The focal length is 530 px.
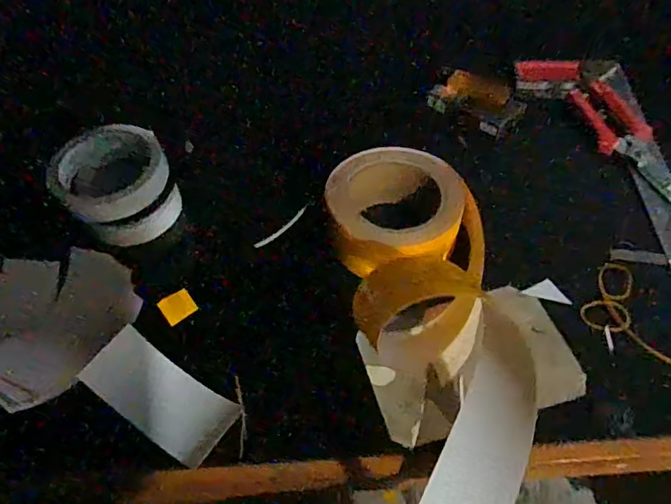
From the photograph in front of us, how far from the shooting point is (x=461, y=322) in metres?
0.408

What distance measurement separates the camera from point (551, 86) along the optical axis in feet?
1.934

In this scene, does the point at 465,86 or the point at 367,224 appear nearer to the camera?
the point at 367,224

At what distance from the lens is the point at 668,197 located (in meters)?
0.484

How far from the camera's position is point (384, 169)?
18.03 inches

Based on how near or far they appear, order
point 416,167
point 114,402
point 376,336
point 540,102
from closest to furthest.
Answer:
point 114,402 < point 376,336 < point 416,167 < point 540,102

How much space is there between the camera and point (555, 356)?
0.389m

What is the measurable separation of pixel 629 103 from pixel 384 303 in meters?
0.372

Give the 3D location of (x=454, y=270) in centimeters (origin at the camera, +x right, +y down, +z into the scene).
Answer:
(9.6, 1.5, 42.3)

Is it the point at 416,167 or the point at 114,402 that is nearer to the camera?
the point at 114,402

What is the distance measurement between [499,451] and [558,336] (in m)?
0.124

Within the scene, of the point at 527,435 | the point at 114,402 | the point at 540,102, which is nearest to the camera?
the point at 527,435

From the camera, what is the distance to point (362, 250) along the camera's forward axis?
43.3 centimetres

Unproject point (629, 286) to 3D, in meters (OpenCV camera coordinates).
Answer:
(0.240, 0.028, 0.429)

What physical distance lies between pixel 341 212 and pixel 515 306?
0.160m

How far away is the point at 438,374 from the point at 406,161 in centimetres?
18.3

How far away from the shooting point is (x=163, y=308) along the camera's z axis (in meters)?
0.434

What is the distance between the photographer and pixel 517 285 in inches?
17.34

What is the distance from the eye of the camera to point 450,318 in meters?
0.411

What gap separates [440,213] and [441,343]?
0.108 metres

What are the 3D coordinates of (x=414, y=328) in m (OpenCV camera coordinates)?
(0.062, 0.060, 0.411)

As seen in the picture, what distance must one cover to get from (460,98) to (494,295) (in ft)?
0.837
